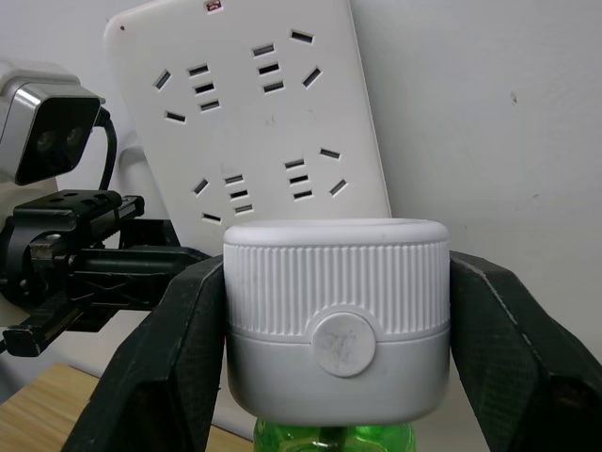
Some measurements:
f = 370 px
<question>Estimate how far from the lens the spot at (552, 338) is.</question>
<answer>Roughly 2.4in</answer>
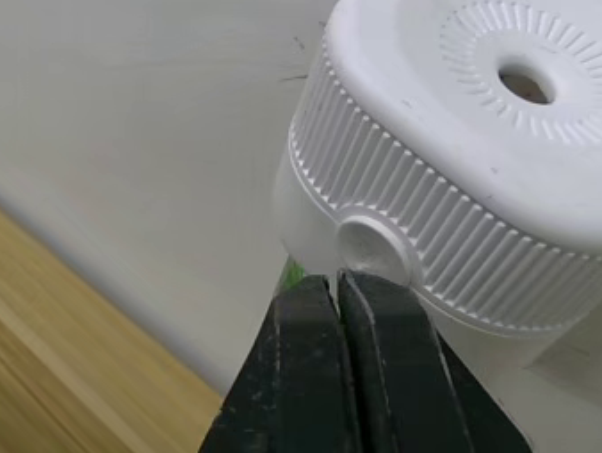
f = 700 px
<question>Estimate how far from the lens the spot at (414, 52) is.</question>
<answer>Roughly 4.0in</answer>
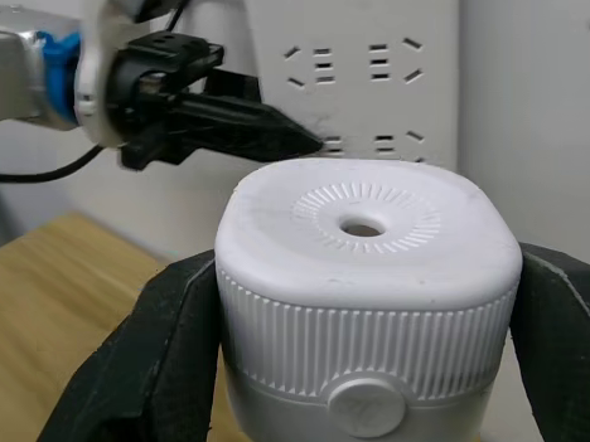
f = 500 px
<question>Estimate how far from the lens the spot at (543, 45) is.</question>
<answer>Roughly 8.2in</answer>
